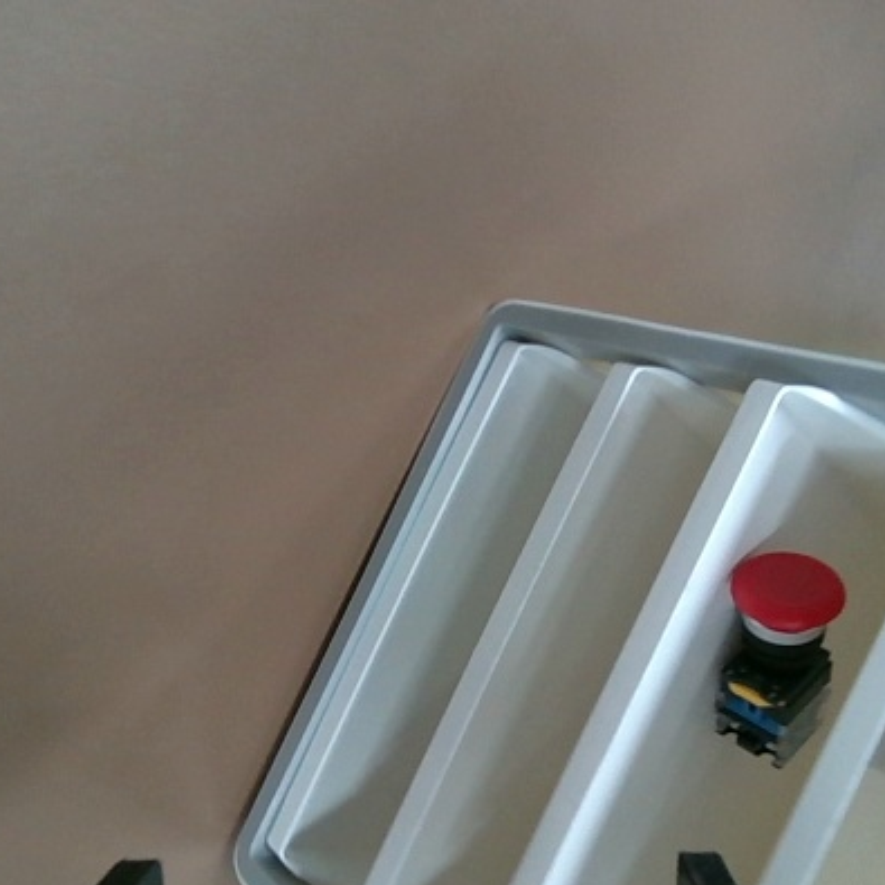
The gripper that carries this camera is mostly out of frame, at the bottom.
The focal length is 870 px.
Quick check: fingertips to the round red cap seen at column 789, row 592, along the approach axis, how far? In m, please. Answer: 0.143 m or so.
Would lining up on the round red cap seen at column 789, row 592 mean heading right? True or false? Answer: True.
